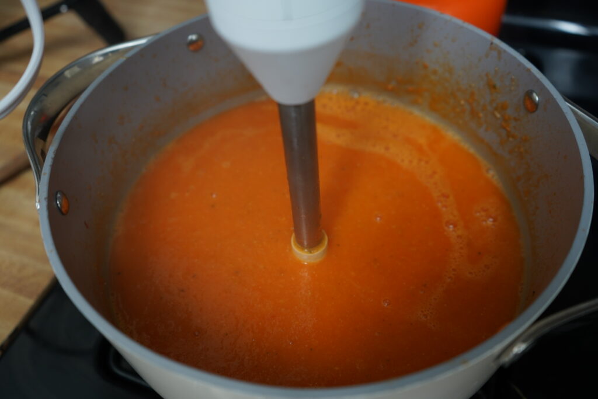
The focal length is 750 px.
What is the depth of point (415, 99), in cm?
60.9
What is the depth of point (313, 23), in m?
0.327
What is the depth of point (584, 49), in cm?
63.7
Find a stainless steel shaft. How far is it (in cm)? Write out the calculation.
Pixel: (302, 170)
Endpoints: (296, 106), (309, 248)
Size in pixels = sqrt((309 - 296)^2 + (248 - 106)^2) = 143 px
Actual size ≈ 8.0 cm
Distance = focal length * actual size / size in pixels = 750 * 8.0 / 143 = 42.0 cm
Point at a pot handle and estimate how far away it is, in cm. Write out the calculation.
Pixel: (63, 98)
Endpoints: (25, 149), (148, 35)
Size in pixels = sqrt((148 - 25)^2 + (149 - 35)^2) = 168 px
Actual size ≈ 10.7 cm
Distance = focal length * actual size / size in pixels = 750 * 10.7 / 168 = 47.8 cm
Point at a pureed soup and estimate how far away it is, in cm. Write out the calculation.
Pixel: (369, 272)
Endpoints: (109, 260), (519, 242)
Size in pixels = sqrt((519 - 109)^2 + (260 - 242)^2) = 410 px
Actual size ≈ 28.1 cm
Distance = focal length * actual size / size in pixels = 750 * 28.1 / 410 = 51.4 cm
